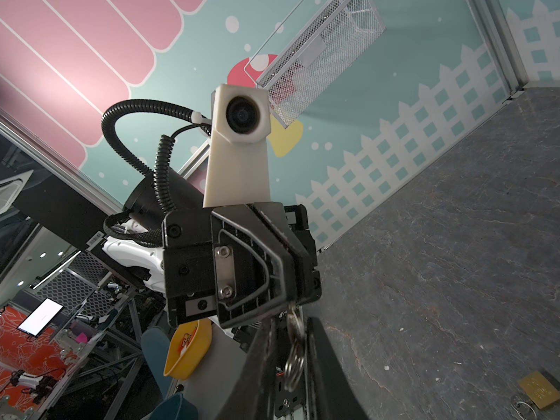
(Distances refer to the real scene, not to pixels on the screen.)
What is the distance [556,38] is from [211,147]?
2.341 ft

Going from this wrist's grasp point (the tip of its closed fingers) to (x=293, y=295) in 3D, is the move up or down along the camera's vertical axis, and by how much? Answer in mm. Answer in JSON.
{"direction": "up", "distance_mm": 19}

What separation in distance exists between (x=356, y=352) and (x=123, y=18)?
81.6 centimetres

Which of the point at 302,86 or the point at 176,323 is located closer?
the point at 176,323

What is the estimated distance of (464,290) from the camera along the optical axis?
348mm

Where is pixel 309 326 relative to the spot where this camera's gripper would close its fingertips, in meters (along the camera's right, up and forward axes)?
(0.007, 0.007, -0.009)

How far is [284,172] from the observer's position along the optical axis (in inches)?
26.65

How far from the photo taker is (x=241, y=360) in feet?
2.065

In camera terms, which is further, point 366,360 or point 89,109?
point 89,109

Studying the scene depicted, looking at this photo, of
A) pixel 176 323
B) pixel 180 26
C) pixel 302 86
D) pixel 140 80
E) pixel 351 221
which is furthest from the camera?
pixel 351 221

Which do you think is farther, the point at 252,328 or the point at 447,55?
the point at 447,55

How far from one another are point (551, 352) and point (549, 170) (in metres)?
0.275

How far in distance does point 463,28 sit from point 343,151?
0.381 metres

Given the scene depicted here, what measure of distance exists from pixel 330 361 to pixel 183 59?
0.674 m

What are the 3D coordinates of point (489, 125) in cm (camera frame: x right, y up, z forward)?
(48.7, 18.3, 51.5)

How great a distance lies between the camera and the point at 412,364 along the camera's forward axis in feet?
1.114

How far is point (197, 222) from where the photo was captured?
0.144m

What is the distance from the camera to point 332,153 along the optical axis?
65.2 centimetres

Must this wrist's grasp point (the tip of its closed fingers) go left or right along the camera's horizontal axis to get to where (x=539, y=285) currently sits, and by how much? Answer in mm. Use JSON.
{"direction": "right", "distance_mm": 328}

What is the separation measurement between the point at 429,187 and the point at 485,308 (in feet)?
0.950

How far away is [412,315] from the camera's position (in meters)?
0.382

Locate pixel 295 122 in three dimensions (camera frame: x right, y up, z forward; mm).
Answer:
(43, 220, 620)

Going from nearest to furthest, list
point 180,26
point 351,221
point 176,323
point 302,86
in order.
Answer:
point 176,323, point 302,86, point 180,26, point 351,221

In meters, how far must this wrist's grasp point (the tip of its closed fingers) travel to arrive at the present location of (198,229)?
0.080

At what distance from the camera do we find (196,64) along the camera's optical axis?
1.874ft

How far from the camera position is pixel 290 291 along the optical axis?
0.272ft

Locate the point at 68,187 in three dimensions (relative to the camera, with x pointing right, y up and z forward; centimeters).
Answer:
(-62.5, 6.3, 72.7)
